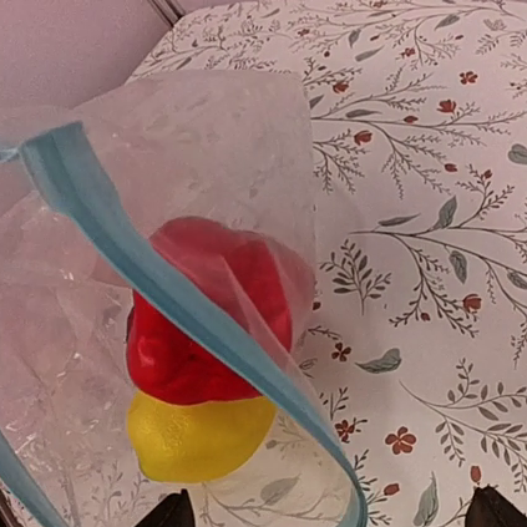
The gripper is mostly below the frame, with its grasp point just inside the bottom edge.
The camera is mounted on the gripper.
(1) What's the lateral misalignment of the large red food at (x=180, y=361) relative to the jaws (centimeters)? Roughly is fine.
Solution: Left: 5 cm
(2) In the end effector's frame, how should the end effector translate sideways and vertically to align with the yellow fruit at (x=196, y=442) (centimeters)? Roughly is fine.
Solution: Left: 6 cm, down: 4 cm
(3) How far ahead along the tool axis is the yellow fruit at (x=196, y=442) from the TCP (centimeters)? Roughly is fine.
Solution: 7 cm
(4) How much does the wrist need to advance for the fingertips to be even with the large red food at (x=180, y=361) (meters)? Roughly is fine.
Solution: 0.06 m
